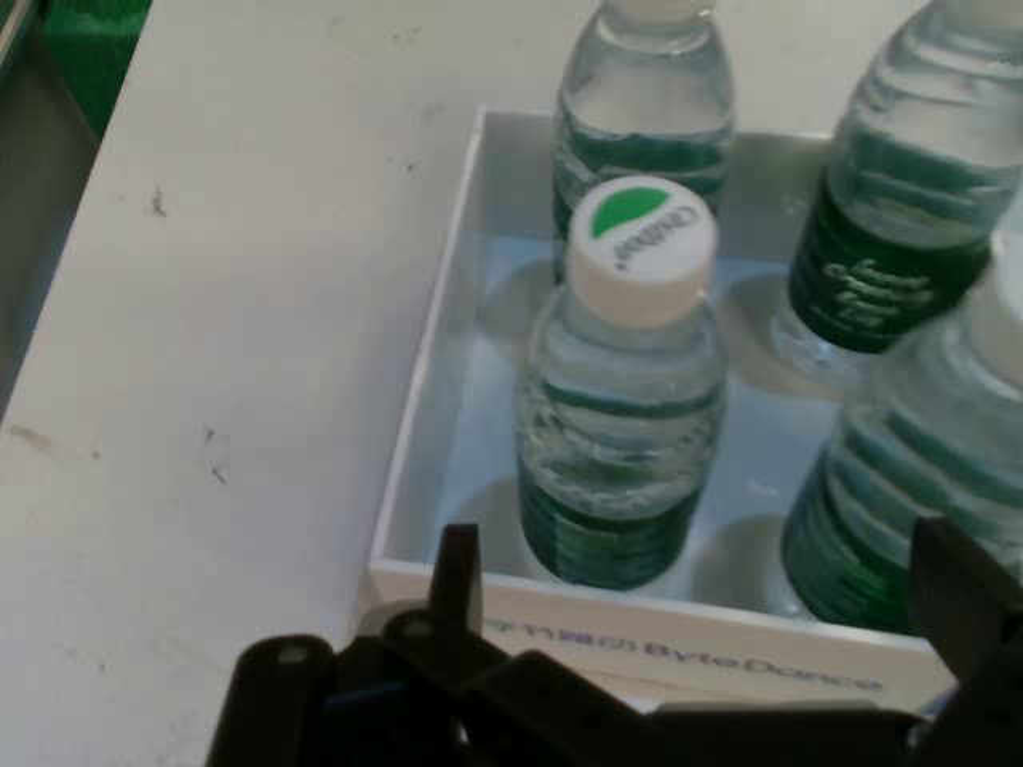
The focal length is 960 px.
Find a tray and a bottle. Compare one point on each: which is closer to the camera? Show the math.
Tray: at (720, 630), depth ≈ 28.9 cm
Bottle: at (624, 379), depth ≈ 23.8 cm
Depths: 23.8 < 28.9
Closer: bottle
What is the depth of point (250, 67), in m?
0.525
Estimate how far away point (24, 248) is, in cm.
81.2
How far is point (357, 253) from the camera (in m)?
0.457
